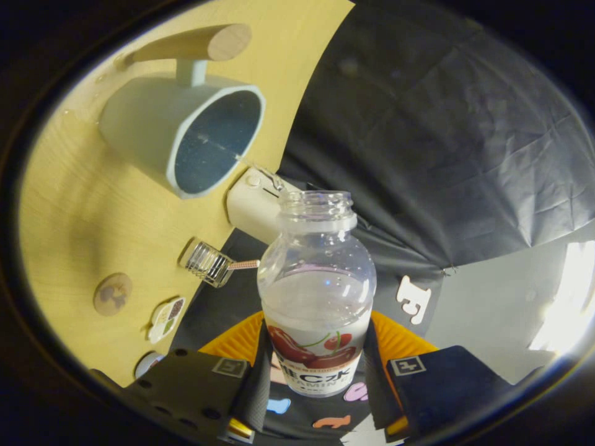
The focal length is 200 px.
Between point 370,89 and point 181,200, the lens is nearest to point 181,200.
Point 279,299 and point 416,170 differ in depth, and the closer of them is point 279,299.
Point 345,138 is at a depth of 30.0in.
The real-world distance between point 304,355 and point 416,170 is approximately 34.2in.
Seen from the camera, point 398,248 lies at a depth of 48.2in.
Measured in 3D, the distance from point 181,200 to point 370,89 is 26.9in.
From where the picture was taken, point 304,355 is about 3.4in away.
